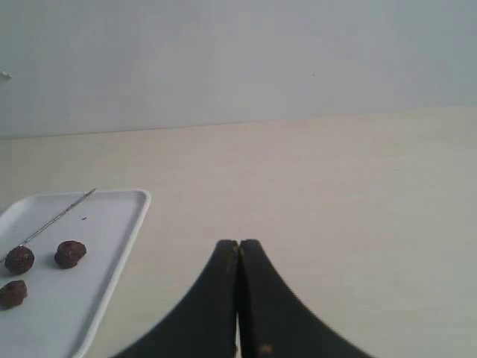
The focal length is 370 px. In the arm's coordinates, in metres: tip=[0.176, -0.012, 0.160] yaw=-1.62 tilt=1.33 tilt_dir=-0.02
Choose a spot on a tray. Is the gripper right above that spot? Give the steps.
Tray: at (55, 324)
Going straight down, the gripper lands: below the image
Gap right in the image ≈ -0.186 m
Gap up in the image ≈ 0.116 m
Image right, in the arm's axes = (cos(yaw), sin(yaw)) = (cos(-1.62), sin(-1.62)) = (-0.049, -0.999)
Image up, in the arm's axes = (-sin(yaw), cos(yaw)) = (0.999, -0.049)
Move = gap right × image right + gap up × image up = -0.186 × (-0.049, -0.999) + 0.116 × (0.999, -0.049) = (0.125, 0.180) m
New position = tip + move = (0.176, -0.012) + (0.125, 0.180) = (0.301, 0.168) m
Length of the move = √(0.125² + 0.180²) = 0.219 m
Lined up (within 0.02 m)? 0.219 ≥ 0.02, so no
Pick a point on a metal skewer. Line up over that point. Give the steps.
Metal skewer: at (60, 215)
Going straight down, the gripper lands: below the image
Gap right in the image ≈ -0.251 m
Gap up in the image ≈ 0.279 m
Image right, in the arm's axes = (cos(yaw), sin(yaw)) = (cos(-1.62), sin(-1.62)) = (-0.049, -0.999)
Image up, in the arm's axes = (-sin(yaw), cos(yaw)) = (0.999, -0.049)
Move = gap right × image right + gap up × image up = -0.251 × (-0.049, -0.999) + 0.279 × (0.999, -0.049) = (0.291, 0.237) m
New position = tip + move = (0.176, -0.012) + (0.291, 0.237) = (0.467, 0.225) m
Length of the move = √(0.291² + 0.237²) = 0.375 m
Lined up before moving (within 0.02 m)? 0.375 ≥ 0.02, so no
